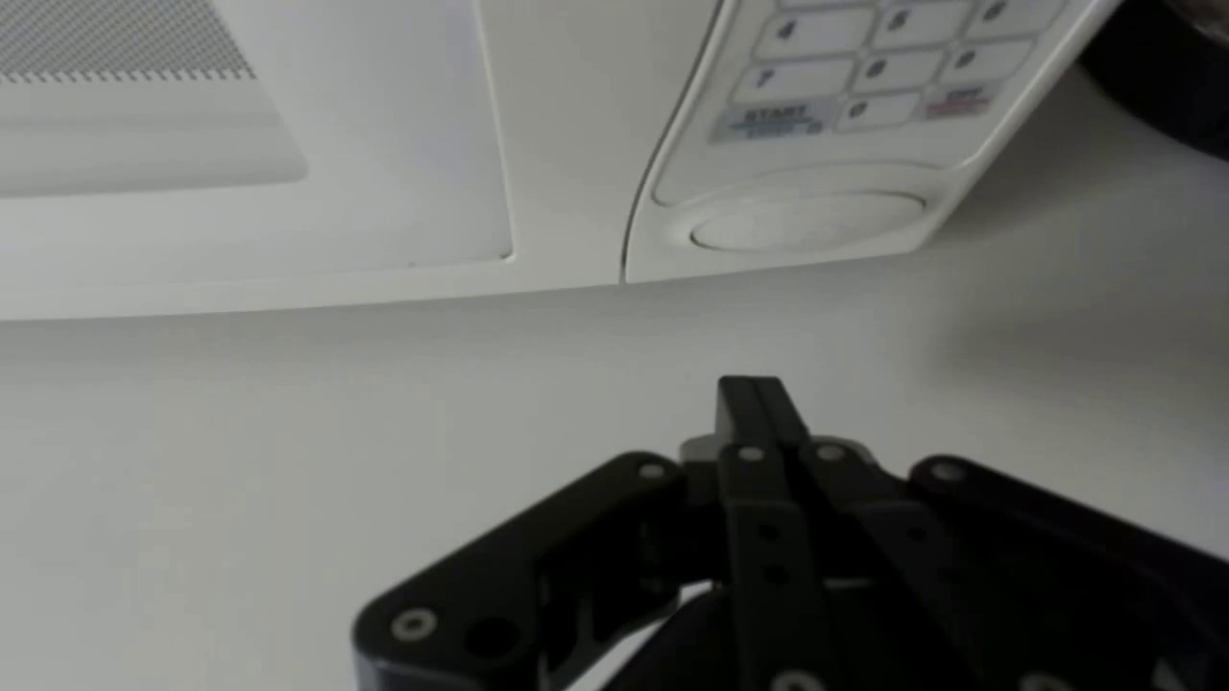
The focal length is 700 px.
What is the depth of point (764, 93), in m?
0.14
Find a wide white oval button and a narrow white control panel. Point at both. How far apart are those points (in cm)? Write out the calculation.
Wide white oval button: pixel (811, 221), depth ≈ 18.7 cm
Narrow white control panel: pixel (855, 107), depth ≈ 15.1 cm
Gap across the image ≈ 1.8 cm
Depth gap = 18.7 - 15.1 = 3.6 cm
Total distance = √(gap across the image² + depth gap²) = √(1.8² + 3.6²) = 4.0 cm
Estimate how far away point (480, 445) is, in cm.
21.6
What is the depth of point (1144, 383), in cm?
22.8
